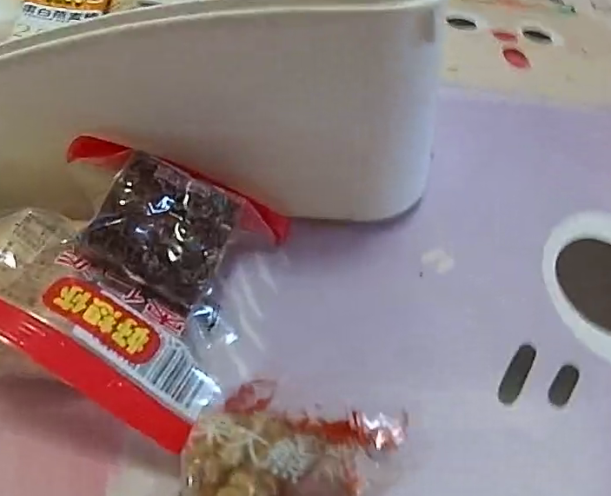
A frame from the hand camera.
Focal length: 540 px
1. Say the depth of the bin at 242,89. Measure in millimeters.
Approximately 139 mm
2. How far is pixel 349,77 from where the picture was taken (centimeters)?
Approximately 13.1 cm
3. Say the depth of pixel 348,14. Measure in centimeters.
Approximately 11.5 cm
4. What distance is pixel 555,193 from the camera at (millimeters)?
Approximately 189 mm
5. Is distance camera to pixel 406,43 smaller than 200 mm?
Yes
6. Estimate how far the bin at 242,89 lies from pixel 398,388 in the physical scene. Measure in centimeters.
Approximately 9.2 cm
